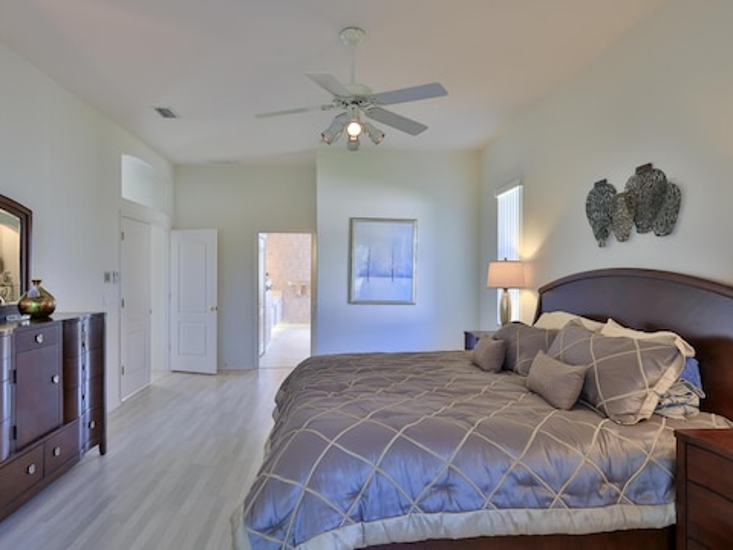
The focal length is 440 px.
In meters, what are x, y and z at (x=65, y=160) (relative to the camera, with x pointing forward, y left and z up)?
(3.70, 2.59, 0.98)

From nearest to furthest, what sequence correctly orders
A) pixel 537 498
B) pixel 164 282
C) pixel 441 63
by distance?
pixel 537 498
pixel 441 63
pixel 164 282

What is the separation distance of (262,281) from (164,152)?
2.55 metres

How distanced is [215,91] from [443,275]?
336cm

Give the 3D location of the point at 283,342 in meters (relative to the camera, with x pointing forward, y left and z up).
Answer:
(8.76, 1.67, -1.36)

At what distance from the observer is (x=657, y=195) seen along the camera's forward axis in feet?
8.50

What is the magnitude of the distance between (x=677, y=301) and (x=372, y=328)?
11.7 feet

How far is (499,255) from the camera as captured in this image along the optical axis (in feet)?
16.6

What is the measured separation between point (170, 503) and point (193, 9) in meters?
2.94

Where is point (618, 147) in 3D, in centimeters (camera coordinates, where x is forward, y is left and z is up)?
(295, -169, 85)

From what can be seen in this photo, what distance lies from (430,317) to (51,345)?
4.01 m

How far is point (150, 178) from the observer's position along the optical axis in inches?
228

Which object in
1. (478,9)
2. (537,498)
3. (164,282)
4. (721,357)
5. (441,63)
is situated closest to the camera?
(537,498)

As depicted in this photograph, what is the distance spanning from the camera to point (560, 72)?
11.1 feet

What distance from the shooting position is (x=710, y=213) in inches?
89.1

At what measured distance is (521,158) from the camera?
174 inches

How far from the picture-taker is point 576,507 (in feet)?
5.68

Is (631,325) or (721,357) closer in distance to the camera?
(721,357)

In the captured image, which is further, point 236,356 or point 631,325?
point 236,356

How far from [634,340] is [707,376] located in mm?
399

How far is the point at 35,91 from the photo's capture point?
10.8 feet

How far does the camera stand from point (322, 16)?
2.59 metres

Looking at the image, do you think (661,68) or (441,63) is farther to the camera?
(441,63)
